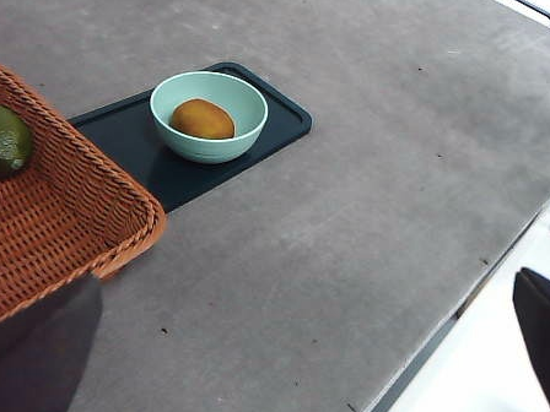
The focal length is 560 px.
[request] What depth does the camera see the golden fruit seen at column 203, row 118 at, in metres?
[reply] 0.574 m
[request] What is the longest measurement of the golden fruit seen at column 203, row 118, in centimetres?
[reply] 6.5 cm
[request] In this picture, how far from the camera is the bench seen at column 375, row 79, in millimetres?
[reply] 788 mm
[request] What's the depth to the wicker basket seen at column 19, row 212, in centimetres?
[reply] 48.9 cm
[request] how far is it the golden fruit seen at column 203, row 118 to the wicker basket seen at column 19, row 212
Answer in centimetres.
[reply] 18.9 cm
